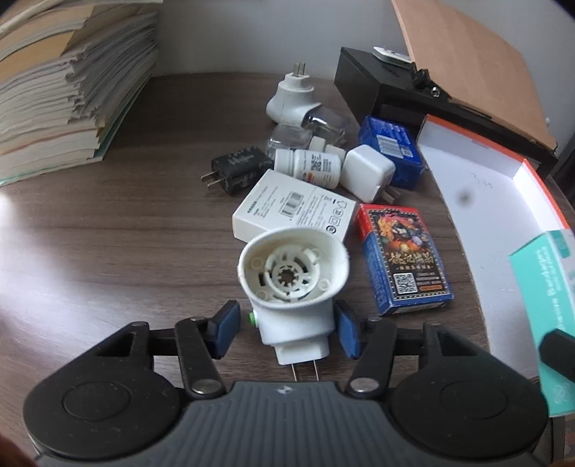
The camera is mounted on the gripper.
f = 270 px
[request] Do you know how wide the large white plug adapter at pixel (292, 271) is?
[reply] About 42 millimeters.
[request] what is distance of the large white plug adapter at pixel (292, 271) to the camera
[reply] About 133 millimeters.
